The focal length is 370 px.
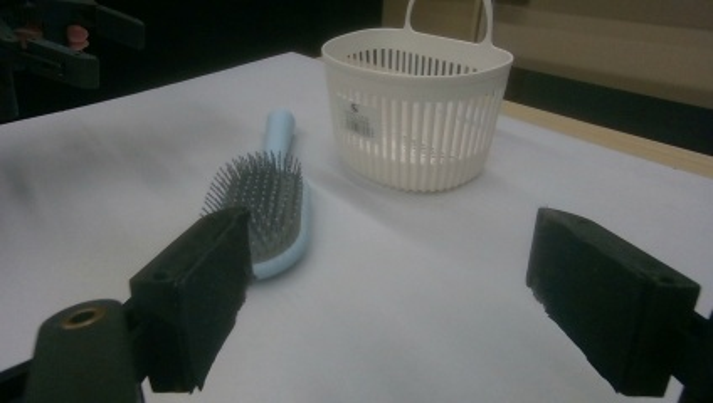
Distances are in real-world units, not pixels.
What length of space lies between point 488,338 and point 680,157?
1.185ft

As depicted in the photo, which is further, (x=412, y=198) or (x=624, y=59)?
(x=624, y=59)

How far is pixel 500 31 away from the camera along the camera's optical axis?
160.2 centimetres

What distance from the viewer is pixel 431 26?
1.620 m

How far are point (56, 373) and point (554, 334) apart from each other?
22.3 centimetres

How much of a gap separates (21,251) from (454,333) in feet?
1.034

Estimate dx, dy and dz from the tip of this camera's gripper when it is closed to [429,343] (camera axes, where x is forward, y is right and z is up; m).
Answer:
(0.090, 0.032, -0.073)

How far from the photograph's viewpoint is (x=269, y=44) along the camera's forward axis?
89.3 centimetres

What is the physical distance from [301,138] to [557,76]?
1.664 metres

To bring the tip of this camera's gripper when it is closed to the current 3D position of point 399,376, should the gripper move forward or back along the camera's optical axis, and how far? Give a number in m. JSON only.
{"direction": "forward", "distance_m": 0.076}

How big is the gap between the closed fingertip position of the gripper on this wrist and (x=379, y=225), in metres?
0.173

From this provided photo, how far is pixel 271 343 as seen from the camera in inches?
8.10

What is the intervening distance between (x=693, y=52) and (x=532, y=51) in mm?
526

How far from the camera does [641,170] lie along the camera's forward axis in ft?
1.118

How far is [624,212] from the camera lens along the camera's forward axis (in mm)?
292

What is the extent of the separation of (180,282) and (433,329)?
0.177 metres

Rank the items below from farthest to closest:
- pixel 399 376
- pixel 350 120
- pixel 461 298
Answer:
pixel 350 120 → pixel 461 298 → pixel 399 376

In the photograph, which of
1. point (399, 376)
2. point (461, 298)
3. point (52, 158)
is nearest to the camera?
point (399, 376)

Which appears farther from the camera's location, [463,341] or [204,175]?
[204,175]

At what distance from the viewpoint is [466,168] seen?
31.6 centimetres

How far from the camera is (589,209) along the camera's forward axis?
297 mm

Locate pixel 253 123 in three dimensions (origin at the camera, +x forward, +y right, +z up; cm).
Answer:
(43.1, -12.2, 9.1)

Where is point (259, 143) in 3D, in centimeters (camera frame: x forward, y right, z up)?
(39.1, -10.3, 6.1)

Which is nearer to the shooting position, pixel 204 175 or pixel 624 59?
pixel 204 175

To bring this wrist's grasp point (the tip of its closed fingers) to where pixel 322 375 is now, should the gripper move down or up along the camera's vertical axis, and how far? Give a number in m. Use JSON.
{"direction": "down", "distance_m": 0.085}

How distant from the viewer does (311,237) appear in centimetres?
27.6

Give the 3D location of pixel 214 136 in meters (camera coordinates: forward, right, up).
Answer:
(0.406, -0.158, 0.071)
